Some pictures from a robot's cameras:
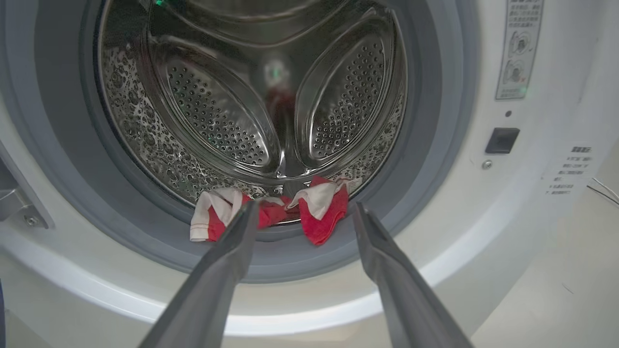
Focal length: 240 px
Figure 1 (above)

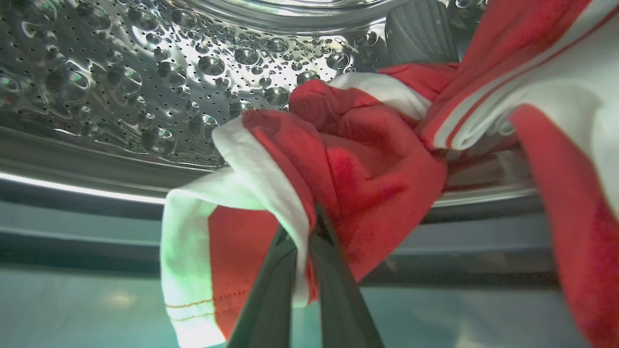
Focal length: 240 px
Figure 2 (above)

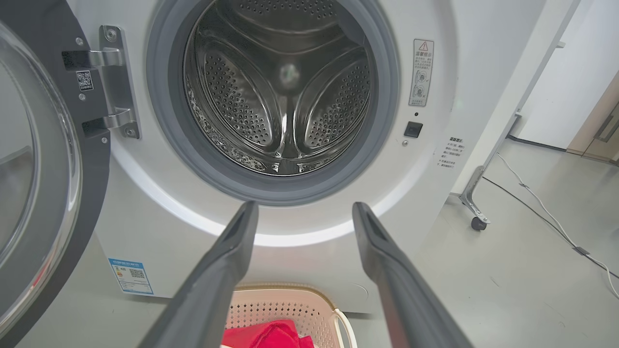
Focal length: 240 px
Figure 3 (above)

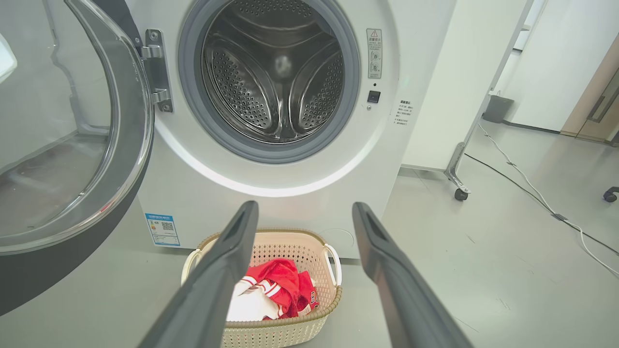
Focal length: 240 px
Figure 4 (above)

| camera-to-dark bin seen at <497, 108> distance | 2.770 metres. |
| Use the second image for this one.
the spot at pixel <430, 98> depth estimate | 0.158 metres. |
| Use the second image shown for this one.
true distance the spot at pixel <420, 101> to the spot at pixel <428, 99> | 0.006 metres. |
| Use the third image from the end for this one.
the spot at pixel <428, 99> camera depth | 0.159 metres. |
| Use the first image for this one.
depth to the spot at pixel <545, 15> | 0.124 metres. |
